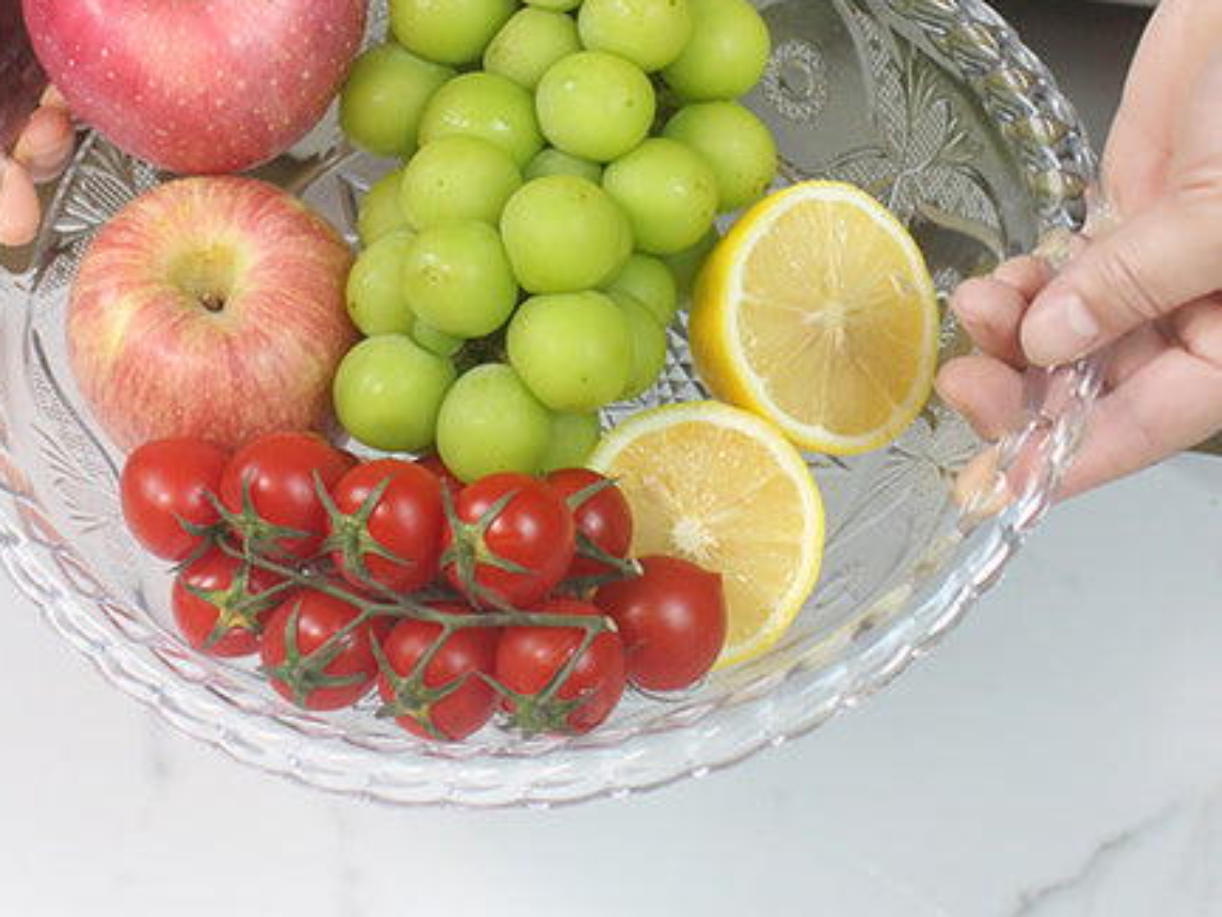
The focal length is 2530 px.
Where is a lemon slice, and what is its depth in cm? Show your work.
Pixel: (819, 317)
Edge pixels: (769, 196), (870, 447)
Size in pixels = √((870 - 769)² + (447 - 196)²) = 271 px
Physical size ≈ 6.5 cm
Depth = focal length × physical size / size in pixels = 2530 × 6.5 / 271 = 60.7 cm
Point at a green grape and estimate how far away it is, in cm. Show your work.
Pixel: (390, 393)
Edge pixels: (388, 450), (396, 334)
Size in pixels = √((396 - 388)² + (450 - 334)²) = 116 px
Physical size ≈ 2.7 cm
Depth = focal length × physical size / size in pixels = 2530 × 2.7 / 116 = 58.9 cm
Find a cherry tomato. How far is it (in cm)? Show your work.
Pixel: (667, 622)
Edge pixels: (653, 557), (684, 687)
Size in pixels = √((684 - 653)² + (687 - 557)²) = 134 px
Physical size ≈ 2.9 cm
Depth = focal length × physical size / size in pixels = 2530 × 2.9 / 134 = 54.8 cm
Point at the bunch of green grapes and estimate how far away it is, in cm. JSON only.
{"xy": [537, 181], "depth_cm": 58.6}
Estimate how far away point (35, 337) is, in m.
0.626
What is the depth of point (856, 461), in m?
0.613
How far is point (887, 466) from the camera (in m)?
0.606
